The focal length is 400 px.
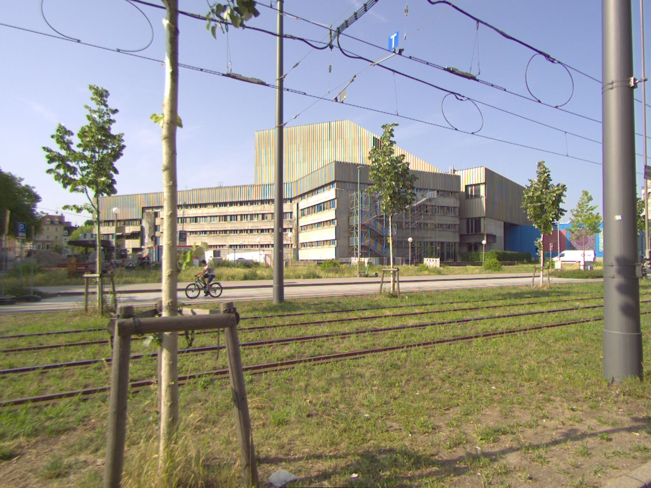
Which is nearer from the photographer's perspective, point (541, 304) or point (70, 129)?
point (70, 129)

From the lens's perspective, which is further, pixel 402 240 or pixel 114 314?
pixel 402 240

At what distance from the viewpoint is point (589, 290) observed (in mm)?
17630

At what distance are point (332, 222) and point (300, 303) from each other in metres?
49.6

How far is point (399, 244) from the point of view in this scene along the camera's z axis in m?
66.0

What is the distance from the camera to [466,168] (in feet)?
244

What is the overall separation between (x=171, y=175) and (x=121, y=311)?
9.38 meters

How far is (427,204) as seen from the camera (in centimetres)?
6422

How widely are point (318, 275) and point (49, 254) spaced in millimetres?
36295

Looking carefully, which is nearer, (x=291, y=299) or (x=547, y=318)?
(x=547, y=318)

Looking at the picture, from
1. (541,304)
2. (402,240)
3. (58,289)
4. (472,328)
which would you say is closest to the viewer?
(472,328)

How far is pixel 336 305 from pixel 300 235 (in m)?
62.4

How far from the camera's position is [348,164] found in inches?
2448

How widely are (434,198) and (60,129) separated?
64.7m

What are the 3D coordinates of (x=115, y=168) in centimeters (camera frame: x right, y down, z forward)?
(-599, -206, 1147)

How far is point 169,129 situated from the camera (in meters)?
2.39

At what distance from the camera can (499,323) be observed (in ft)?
28.8

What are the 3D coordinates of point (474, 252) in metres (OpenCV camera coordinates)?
(24.84, 1.40, 66.83)

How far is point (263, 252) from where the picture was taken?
143ft

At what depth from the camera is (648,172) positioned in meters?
4.63

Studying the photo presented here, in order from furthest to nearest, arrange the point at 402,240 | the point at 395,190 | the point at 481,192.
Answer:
the point at 481,192, the point at 402,240, the point at 395,190

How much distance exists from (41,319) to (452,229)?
6816 centimetres

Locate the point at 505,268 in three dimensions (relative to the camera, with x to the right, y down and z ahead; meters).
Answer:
(18.71, 2.45, 41.66)
